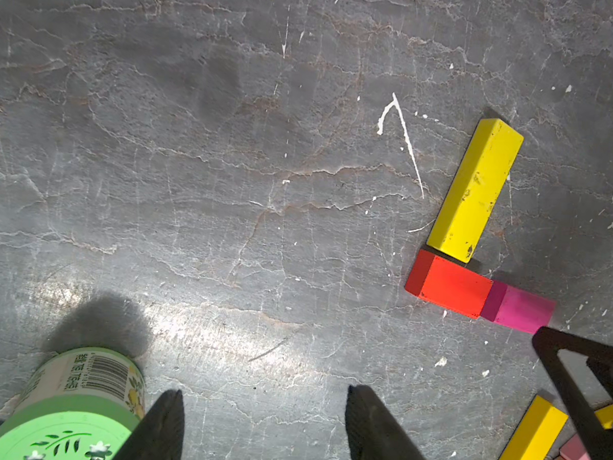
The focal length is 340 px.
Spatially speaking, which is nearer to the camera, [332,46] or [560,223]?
[332,46]

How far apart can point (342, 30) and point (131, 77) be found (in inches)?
4.66

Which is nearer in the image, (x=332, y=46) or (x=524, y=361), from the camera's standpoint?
(x=332, y=46)

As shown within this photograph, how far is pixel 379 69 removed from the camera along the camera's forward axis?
8.29 inches

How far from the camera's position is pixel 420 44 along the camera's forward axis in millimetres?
219

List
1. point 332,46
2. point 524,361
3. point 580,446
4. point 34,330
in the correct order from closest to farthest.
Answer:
point 34,330 → point 332,46 → point 524,361 → point 580,446

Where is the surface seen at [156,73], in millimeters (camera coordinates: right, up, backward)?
(-75, 73, -161)

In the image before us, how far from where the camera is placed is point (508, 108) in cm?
25.8

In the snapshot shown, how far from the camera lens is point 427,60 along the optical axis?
22.3cm

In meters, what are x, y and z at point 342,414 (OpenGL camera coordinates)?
(0.024, -0.123, -0.254)

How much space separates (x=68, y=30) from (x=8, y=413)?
18.2 cm

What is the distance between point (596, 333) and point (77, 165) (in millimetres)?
446

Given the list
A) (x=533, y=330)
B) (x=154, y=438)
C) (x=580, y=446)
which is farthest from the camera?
(x=580, y=446)

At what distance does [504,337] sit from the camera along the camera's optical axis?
306 mm

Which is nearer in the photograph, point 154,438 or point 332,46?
point 154,438

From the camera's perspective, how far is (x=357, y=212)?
0.738 ft

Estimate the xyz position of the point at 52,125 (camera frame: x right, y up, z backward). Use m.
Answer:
(-0.120, 0.046, -0.147)

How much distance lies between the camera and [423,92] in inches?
8.93

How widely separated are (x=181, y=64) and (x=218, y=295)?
11.9 cm

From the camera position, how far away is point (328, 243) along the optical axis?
22.1 centimetres

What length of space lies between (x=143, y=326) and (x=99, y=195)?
7.2 centimetres

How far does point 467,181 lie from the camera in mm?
240

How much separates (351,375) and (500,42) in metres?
0.23
